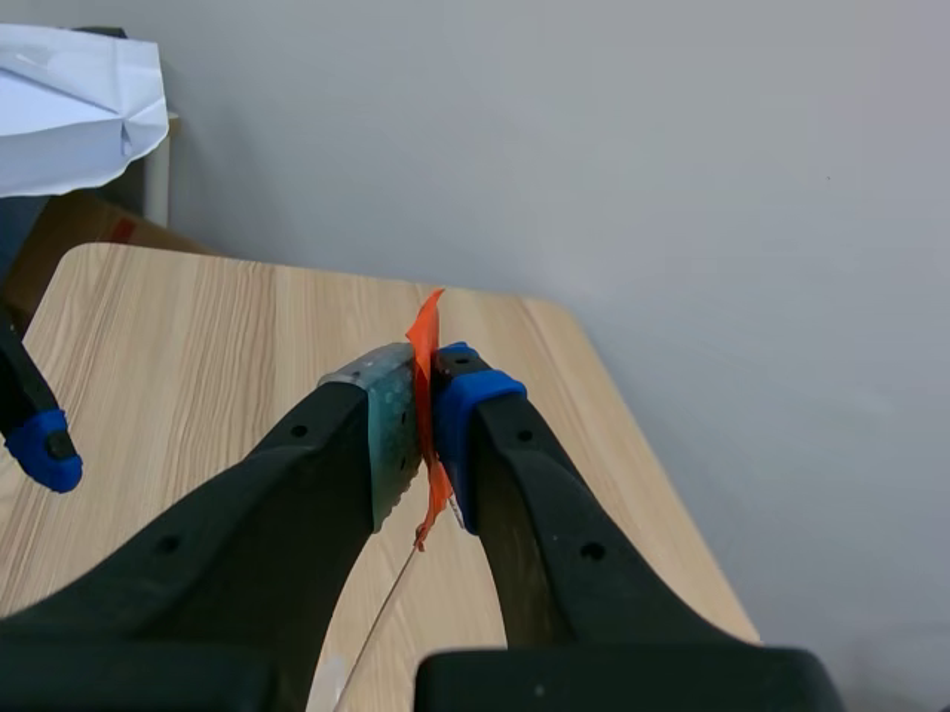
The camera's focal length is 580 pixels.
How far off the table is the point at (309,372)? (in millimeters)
0

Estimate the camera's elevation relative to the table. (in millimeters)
397

